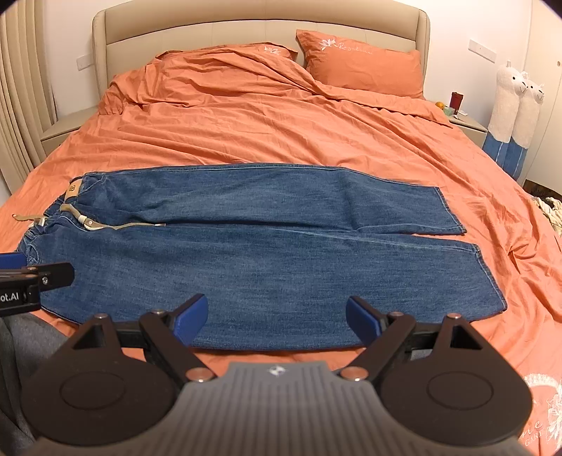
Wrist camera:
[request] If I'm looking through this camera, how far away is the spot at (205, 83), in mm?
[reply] Maybe 894 millimeters.
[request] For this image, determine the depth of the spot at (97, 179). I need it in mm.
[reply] 526 millimeters or so.
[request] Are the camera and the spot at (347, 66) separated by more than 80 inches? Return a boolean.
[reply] false
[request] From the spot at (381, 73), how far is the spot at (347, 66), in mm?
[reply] It comes to 179 millimeters.
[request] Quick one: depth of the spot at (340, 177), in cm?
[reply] Maybe 55.1 centimeters.
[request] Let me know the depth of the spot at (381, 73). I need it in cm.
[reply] Maybe 102.0 centimeters.
